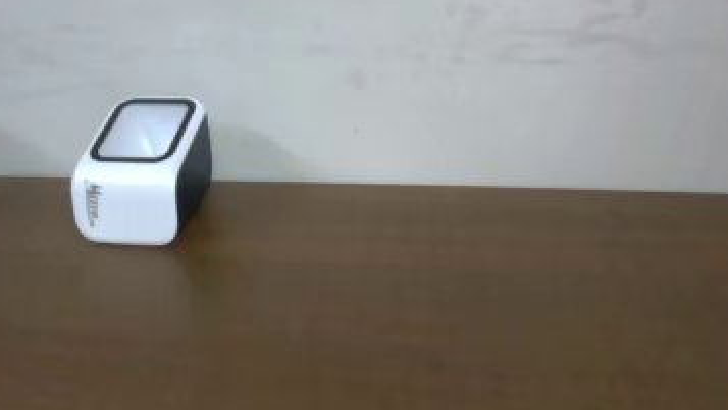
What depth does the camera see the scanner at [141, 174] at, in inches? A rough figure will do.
Approx. 20 in

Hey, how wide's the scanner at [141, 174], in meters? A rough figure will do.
Approx. 0.12 m

